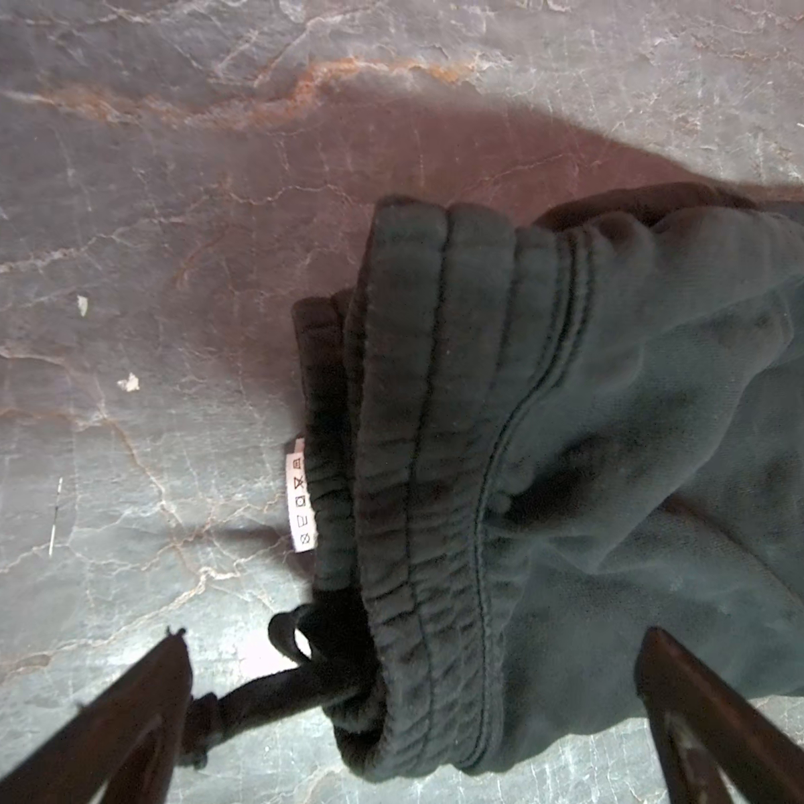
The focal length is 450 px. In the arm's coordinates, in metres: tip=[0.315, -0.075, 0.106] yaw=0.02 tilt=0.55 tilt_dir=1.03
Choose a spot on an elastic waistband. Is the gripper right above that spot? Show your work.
Elastic waistband: at (423, 557)
Spot straight below the gripper: (374, 595)
Error right in the image: about 0.014 m
Error up in the image: about 0.009 m
Image right, in the arm's axes = (cos(yaw), sin(yaw)) = (cos(0.02), sin(0.02)) = (1.000, 0.020)
Image up, in the arm's axes = (-sin(yaw), cos(yaw)) = (-0.020, 1.000)
Move = error right * image right + error up * image up = 0.014 * (1.000, 0.020) + 0.009 * (-0.020, 1.000) = (0.014, 0.009) m
New position = tip + move = (0.315, -0.075) + (0.014, 0.009) = (0.329, -0.066) m
Length of the move = sqrt(0.014^2 + 0.009^2) = 0.017 m
Lined up (within 0.02 m)? 0.017 < 0.02, so yes
